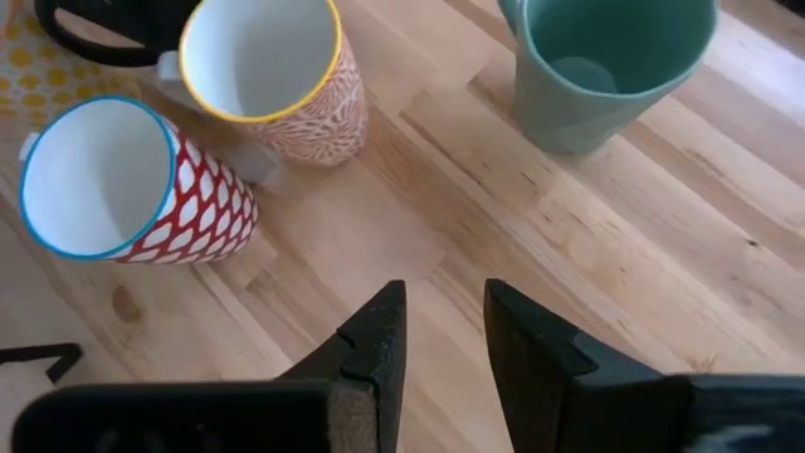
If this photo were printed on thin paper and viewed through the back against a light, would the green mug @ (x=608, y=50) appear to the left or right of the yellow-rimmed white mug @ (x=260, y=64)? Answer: Left
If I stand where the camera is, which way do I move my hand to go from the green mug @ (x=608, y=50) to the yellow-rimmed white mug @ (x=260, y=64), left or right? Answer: Left
